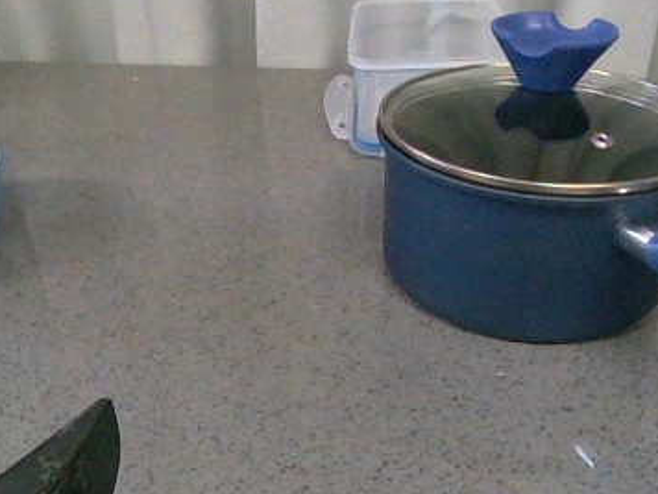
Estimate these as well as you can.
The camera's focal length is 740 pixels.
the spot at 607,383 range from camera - 0.331 meters
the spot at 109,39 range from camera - 0.776 meters
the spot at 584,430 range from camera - 0.306 meters
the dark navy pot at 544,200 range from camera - 0.308 meters
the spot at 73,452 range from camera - 0.086 meters
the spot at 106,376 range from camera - 0.341 meters
